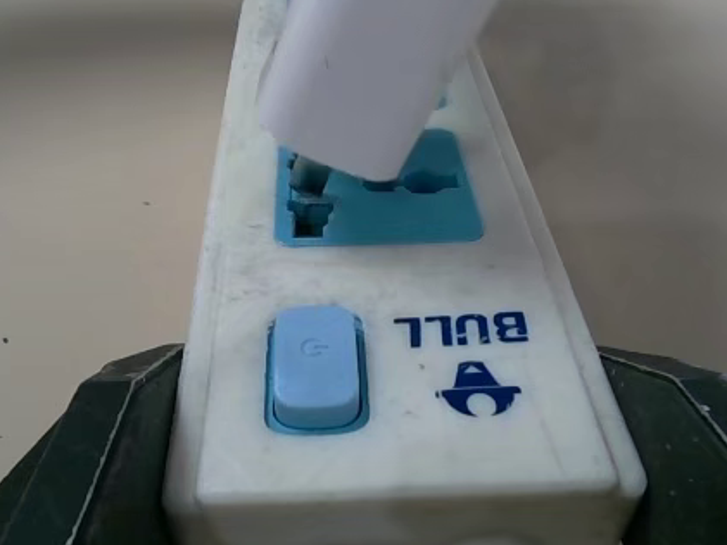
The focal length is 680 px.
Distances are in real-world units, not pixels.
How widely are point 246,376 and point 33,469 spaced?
0.090 feet

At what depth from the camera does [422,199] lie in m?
0.11

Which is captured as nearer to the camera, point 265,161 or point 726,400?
point 726,400

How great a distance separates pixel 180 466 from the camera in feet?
0.25

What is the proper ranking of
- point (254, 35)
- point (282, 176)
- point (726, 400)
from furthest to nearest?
point (254, 35) > point (282, 176) > point (726, 400)

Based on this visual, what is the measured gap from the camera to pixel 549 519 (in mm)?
76

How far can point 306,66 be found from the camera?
0.08 m

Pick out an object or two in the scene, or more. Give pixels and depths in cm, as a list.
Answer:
- strip [394,357]: 8.6 cm
- charger [403,19]: 8.1 cm

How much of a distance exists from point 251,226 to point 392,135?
1.09 inches

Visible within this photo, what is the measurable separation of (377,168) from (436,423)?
35mm

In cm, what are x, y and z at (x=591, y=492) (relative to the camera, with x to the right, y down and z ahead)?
(2.5, 2.4, 7.4)

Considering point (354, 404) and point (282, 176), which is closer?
point (354, 404)

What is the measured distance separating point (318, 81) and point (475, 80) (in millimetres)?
65

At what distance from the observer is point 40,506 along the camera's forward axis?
5.9 centimetres

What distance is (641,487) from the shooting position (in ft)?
0.25

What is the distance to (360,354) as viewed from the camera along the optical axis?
0.281 ft

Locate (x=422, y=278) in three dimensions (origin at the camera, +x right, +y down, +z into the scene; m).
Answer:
(0.008, 0.001, 0.097)

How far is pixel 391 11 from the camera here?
0.263 feet
